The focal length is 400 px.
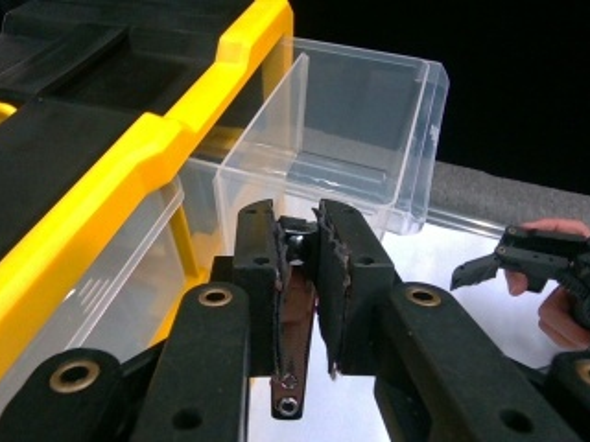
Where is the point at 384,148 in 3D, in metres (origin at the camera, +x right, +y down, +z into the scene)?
(0.056, -0.046, 0.260)

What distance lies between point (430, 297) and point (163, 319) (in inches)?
6.00

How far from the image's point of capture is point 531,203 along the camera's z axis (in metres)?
1.336

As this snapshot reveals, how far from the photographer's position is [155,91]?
0.556 feet

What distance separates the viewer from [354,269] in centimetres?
7.9

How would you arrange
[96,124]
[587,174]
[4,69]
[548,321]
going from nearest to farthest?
[96,124]
[4,69]
[548,321]
[587,174]

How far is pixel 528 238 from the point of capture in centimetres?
34.0

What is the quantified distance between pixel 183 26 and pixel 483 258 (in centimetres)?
28.8

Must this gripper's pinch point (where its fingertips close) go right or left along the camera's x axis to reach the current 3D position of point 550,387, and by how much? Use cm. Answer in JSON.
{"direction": "right", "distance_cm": 3.8}

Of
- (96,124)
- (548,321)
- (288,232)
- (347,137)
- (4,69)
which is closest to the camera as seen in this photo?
(288,232)

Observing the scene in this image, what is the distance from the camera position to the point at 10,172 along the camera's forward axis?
121 millimetres

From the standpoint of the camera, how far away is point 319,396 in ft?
1.258

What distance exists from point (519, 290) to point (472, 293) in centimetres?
13.8

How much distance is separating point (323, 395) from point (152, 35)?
1.106ft

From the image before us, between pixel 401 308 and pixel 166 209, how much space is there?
10.4 centimetres

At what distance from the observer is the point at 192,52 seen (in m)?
0.188

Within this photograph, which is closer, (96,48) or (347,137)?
(96,48)

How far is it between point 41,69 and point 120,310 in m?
0.112

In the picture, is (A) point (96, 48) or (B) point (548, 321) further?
(B) point (548, 321)

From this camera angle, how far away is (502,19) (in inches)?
40.19

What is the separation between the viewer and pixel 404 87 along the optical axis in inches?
8.94

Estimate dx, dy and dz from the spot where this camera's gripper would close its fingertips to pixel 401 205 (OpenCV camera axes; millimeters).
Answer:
(38, -12, 33)

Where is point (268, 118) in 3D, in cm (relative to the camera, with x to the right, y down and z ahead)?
(-1.4, -5.2, 20.4)

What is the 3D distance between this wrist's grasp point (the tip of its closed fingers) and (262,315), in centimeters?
3.5

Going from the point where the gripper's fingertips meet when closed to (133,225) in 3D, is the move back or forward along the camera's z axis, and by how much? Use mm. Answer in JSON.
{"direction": "forward", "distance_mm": 21}

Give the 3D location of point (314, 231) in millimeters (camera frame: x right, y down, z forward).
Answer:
(5, 3, 107)

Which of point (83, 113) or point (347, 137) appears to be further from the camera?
point (347, 137)
